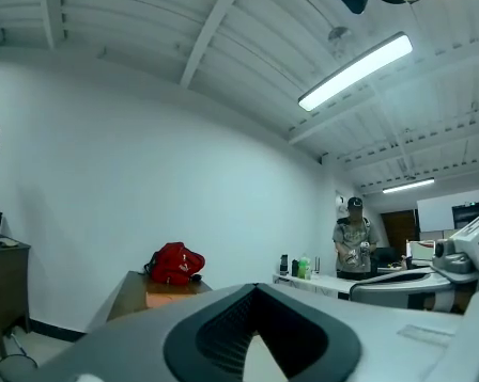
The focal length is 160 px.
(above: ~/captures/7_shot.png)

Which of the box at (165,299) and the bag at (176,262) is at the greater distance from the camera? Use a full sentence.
Between the box at (165,299) and the bag at (176,262), the greater distance from the camera belongs to the bag.

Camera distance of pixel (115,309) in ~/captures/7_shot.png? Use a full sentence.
The camera is separated from pixel (115,309) in ~/captures/7_shot.png by 46 cm.

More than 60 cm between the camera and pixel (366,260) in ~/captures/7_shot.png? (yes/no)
Yes.

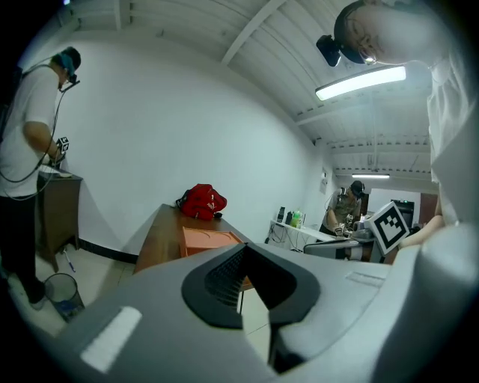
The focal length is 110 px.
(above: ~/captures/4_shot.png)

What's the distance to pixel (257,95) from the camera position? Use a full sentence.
Relative to the camera, pixel (257,95) sits at a depth of 141 cm.

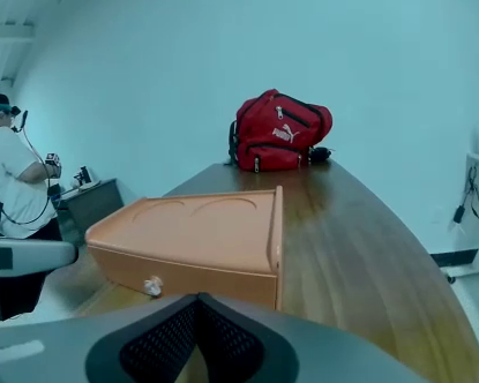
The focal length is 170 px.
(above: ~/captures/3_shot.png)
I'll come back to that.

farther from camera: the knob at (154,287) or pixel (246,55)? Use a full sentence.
As for the knob at (154,287) and pixel (246,55), the farther away is pixel (246,55).

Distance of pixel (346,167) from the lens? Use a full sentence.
The z-distance from the camera to pixel (346,167) is 84 cm.

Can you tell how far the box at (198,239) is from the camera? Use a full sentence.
The photo places the box at (198,239) at a depth of 15 cm.

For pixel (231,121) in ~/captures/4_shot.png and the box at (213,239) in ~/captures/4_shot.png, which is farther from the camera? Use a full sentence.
Of pixel (231,121) in ~/captures/4_shot.png and the box at (213,239) in ~/captures/4_shot.png, the one sitting further away is pixel (231,121) in ~/captures/4_shot.png.

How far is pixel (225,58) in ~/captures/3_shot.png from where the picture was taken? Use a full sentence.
Pixel (225,58) in ~/captures/3_shot.png sits 78 cm from the camera.

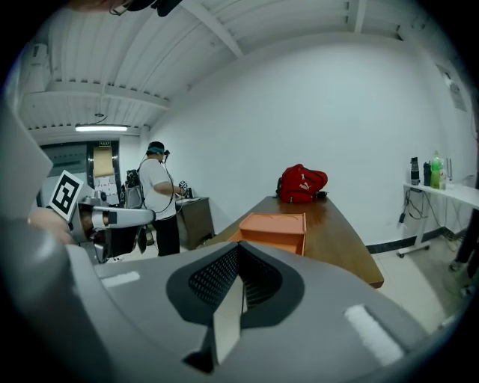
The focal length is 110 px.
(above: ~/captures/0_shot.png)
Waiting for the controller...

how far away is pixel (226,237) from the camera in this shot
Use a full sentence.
From where the picture was taken, pixel (226,237) is about 48 cm away.

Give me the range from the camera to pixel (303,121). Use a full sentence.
Pixel (303,121) sits 91 cm from the camera.

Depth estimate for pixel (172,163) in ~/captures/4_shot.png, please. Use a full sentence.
Relative to the camera, pixel (172,163) in ~/captures/4_shot.png sits at a depth of 97 cm.

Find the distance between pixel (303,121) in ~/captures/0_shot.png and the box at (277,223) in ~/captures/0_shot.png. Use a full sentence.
The distance separating pixel (303,121) in ~/captures/0_shot.png and the box at (277,223) in ~/captures/0_shot.png is roughly 104 cm.

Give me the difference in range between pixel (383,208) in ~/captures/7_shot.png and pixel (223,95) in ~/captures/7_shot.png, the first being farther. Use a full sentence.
With pixel (223,95) in ~/captures/7_shot.png set to zero depth, pixel (383,208) in ~/captures/7_shot.png sits at 174 cm.

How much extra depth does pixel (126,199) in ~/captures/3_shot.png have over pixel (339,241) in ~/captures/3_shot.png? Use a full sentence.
Relative to pixel (339,241) in ~/captures/3_shot.png, pixel (126,199) in ~/captures/3_shot.png is further back by 102 cm.

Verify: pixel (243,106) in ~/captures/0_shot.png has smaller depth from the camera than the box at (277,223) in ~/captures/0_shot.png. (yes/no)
No.

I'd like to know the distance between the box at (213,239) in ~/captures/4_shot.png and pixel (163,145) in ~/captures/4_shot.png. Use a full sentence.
The direct distance between the box at (213,239) in ~/captures/4_shot.png and pixel (163,145) in ~/captures/4_shot.png works out to 100 cm.

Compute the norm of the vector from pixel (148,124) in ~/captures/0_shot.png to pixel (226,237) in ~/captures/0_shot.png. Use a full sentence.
Pixel (148,124) in ~/captures/0_shot.png and pixel (226,237) in ~/captures/0_shot.png sit about 386 cm from each other.

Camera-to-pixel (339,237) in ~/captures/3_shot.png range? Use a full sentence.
Pixel (339,237) in ~/captures/3_shot.png sits 24 cm from the camera.

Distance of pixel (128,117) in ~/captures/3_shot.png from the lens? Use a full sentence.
Pixel (128,117) in ~/captures/3_shot.png appears at a camera distance of 99 cm.

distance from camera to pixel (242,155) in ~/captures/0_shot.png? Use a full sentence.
Along the camera's viewing axis, pixel (242,155) in ~/captures/0_shot.png is 128 cm out.

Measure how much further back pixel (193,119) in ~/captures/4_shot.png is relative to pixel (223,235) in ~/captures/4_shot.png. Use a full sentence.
From the viewpoint, pixel (193,119) in ~/captures/4_shot.png is farther than pixel (223,235) in ~/captures/4_shot.png by approximately 51 cm.

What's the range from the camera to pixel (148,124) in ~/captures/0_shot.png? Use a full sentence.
Pixel (148,124) in ~/captures/0_shot.png lies at roughly 245 cm from the camera.

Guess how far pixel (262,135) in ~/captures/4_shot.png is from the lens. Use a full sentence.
Pixel (262,135) in ~/captures/4_shot.png sits 151 cm from the camera.

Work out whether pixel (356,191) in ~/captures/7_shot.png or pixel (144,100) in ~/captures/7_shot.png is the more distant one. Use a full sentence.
Looking at pixel (356,191) in ~/captures/7_shot.png and pixel (144,100) in ~/captures/7_shot.png, the one further back is pixel (356,191) in ~/captures/7_shot.png.

